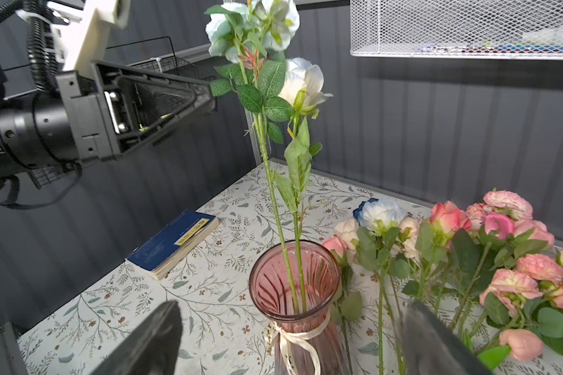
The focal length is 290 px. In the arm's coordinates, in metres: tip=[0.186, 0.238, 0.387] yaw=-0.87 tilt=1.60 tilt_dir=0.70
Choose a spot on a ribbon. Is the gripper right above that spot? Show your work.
Ribbon: at (288, 339)
Spot straight below the gripper: below the image
Offset right in the image ≈ -0.030 m
Offset up in the image ≈ 0.133 m
Image right, in the arm's axes = (cos(yaw), sin(yaw)) = (cos(-0.87), sin(-0.87)) = (0.645, -0.764)
Image up, in the arm's axes = (-sin(yaw), cos(yaw)) = (0.764, 0.645)
Move = offset right × image right + offset up × image up = -0.030 × (0.645, -0.764) + 0.133 × (0.764, 0.645) = (0.082, 0.109) m
Target = tip + move = (0.186, 0.238) + (0.082, 0.109) = (0.268, 0.347) m
Distance to move = √(0.082² + 0.109²) = 0.136 m
Lined up (within 0.02 m)? 0.136 ≥ 0.02, so no
